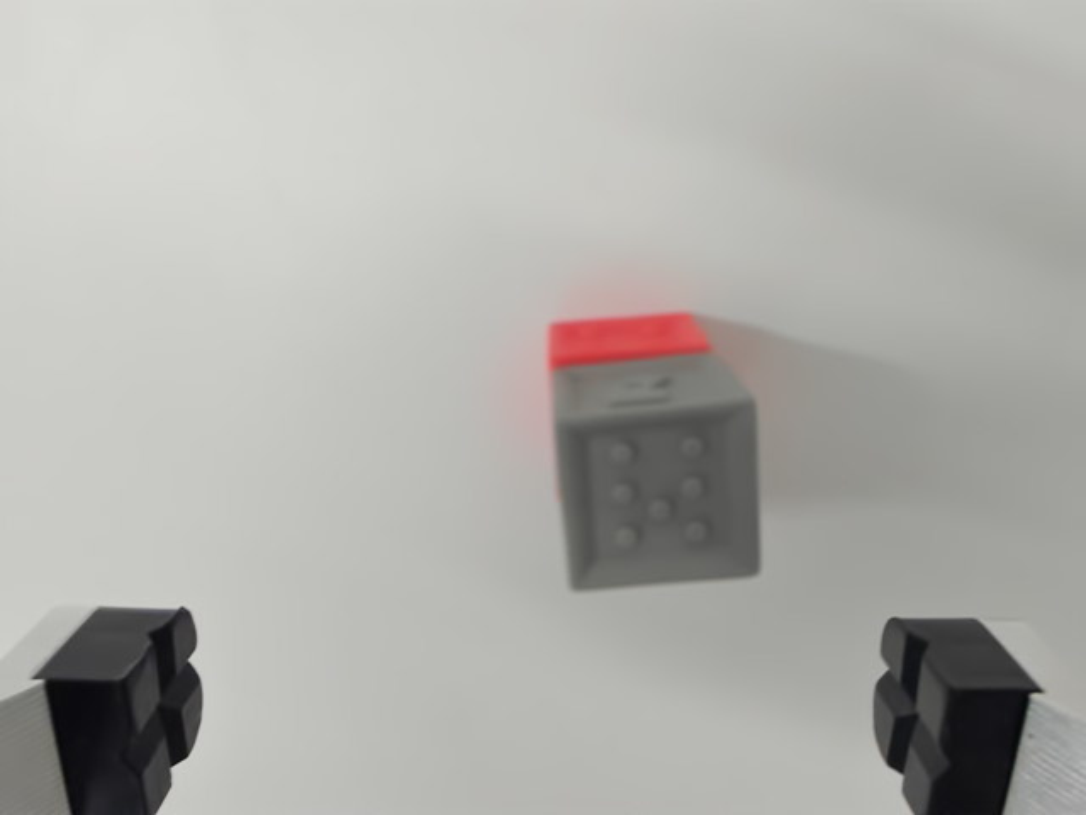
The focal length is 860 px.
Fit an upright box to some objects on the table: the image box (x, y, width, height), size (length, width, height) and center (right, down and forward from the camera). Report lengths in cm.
1. red block: [550, 312, 161, 58], [5.3, 0.8, 5.1], [3.0, -2.6, 30.7] cm

